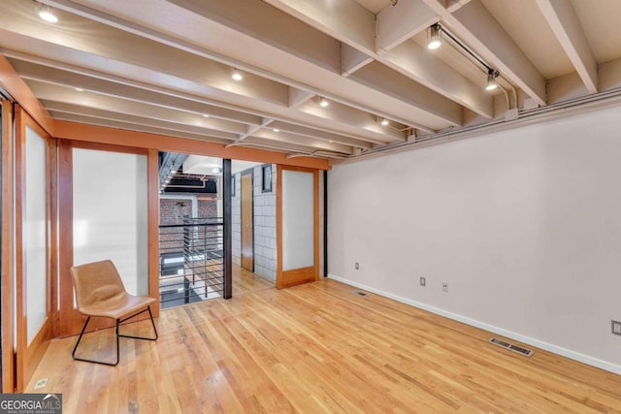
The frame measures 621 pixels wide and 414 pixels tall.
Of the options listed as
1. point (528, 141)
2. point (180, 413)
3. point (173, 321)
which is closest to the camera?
point (180, 413)

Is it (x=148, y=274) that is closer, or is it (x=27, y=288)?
(x=27, y=288)

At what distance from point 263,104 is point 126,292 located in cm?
255

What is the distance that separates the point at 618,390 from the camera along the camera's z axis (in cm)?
194

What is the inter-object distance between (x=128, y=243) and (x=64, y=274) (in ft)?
2.06

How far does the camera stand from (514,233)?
268cm

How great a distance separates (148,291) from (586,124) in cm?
485

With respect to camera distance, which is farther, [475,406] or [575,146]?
[575,146]

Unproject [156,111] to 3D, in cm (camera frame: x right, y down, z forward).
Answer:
(-151, -93, 257)

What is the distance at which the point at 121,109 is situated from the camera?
243 centimetres

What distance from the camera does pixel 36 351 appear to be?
2293mm

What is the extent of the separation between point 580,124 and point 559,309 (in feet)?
5.47

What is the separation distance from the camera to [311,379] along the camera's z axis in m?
2.10

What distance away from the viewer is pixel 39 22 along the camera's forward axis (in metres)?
1.38

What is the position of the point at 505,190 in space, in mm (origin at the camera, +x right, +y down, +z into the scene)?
(2027, -172, 2736)

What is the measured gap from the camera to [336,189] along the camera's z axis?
496cm

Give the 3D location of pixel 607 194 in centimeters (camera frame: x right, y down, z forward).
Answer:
(245, -10, 216)

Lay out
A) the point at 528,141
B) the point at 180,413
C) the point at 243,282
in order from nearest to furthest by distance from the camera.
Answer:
the point at 180,413 < the point at 528,141 < the point at 243,282

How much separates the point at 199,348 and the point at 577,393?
3112 mm

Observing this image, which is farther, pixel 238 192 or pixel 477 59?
pixel 238 192

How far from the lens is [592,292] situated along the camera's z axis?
2236 millimetres

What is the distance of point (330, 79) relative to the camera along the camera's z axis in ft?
6.23

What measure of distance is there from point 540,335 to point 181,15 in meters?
3.77
